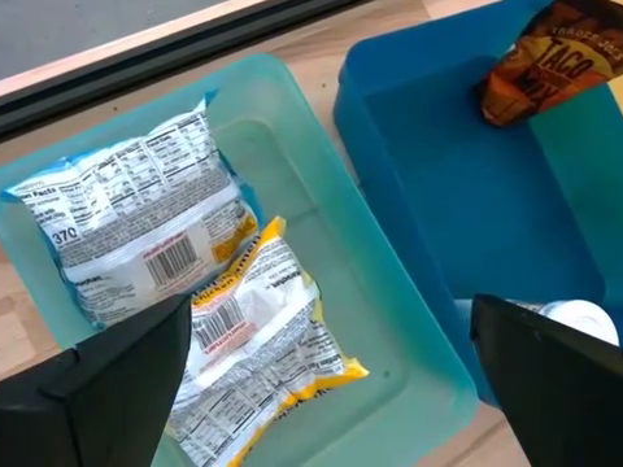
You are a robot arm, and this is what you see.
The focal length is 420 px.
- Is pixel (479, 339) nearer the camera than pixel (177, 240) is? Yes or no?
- yes
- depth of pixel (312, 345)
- Pixel (312, 345) sits about 248 mm away.
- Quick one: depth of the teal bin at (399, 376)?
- Depth: 309 mm.
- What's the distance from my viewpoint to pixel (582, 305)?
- 223 mm from the camera.
